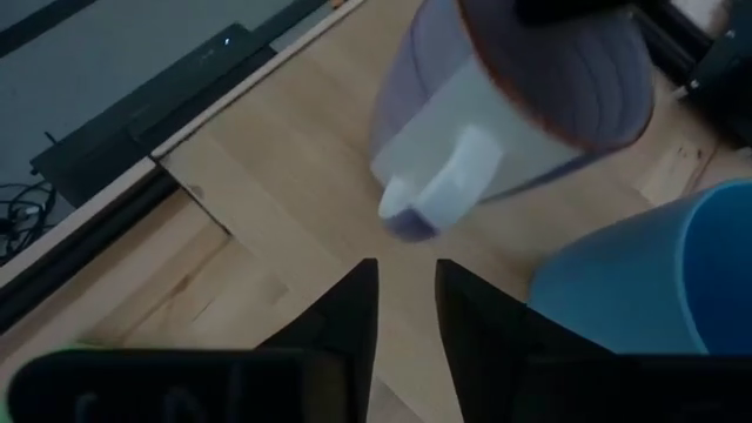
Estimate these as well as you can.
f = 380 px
### Point the gripper at the blue cup at pixel (643, 287): going by the camera picture, up or down? Tell me briefly.
The gripper should go down.

### Along the line the hand is pointing, how far ahead of the fingertips does the blue cup at pixel (643, 287) lie (cm)? Tell me briefly.
It's 1.4 cm.

### Looking down from my wrist, is the blue cup at pixel (643, 287) off to my left? Return a boolean.
False

